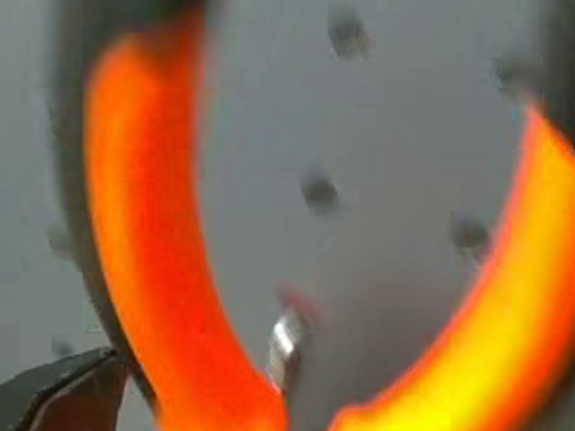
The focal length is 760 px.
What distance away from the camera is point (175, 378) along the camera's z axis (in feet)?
0.260

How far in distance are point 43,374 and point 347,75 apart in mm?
58

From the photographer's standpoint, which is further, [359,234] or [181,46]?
[359,234]

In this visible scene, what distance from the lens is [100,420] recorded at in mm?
88

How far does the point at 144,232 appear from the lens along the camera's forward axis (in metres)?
0.071

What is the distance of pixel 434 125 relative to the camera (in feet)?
0.357

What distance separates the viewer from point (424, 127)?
109 mm

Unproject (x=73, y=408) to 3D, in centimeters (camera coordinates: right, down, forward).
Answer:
(-2.3, 2.1, 8.1)

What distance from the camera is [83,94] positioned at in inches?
2.59

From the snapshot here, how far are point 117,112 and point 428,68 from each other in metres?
0.055

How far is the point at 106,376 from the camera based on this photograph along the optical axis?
0.090m

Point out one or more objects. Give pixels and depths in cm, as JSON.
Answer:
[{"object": "orange-and-black pliers", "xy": [478, 368], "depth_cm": 7.3}]

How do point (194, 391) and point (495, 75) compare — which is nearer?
point (194, 391)

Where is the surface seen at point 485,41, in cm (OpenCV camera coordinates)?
(2.6, -2.3, 10.3)

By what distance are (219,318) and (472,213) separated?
0.148 feet

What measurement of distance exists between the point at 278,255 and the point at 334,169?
0.018 metres

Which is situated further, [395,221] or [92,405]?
[395,221]

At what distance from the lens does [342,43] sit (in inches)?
4.32
